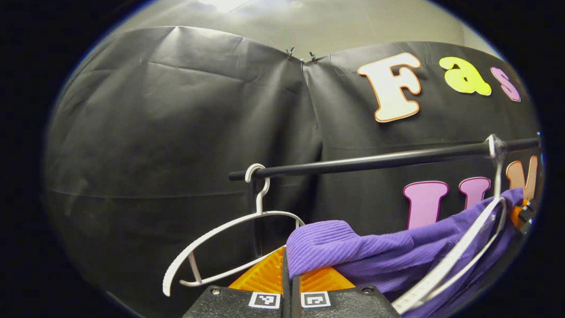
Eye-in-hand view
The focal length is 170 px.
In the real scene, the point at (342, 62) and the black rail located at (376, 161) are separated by 0.802 meters, point to point.
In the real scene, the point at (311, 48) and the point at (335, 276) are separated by 1.182 meters, point to point.
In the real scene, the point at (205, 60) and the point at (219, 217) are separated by 0.544 meters, point to point.
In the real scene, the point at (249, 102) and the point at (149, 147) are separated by 0.338 meters, point to point.
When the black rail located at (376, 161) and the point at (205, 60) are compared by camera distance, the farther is the point at (205, 60).
